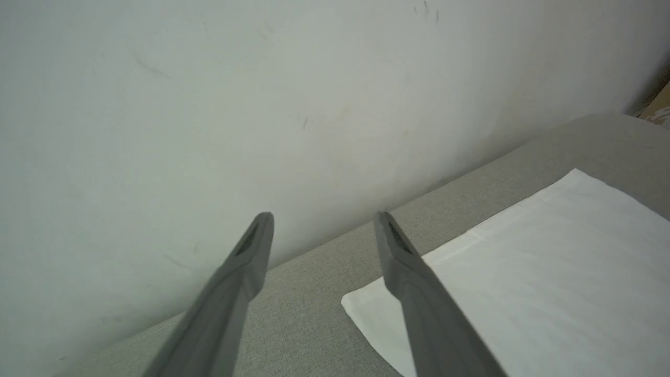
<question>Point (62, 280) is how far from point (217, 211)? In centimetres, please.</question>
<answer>22.5 cm</answer>
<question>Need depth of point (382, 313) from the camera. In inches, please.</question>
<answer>10.1 in</answer>
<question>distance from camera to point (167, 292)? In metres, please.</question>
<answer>0.398 m</answer>
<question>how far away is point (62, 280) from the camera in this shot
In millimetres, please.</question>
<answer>321 mm</answer>
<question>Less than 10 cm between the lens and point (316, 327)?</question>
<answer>no</answer>
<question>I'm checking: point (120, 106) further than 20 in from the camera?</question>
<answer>no</answer>
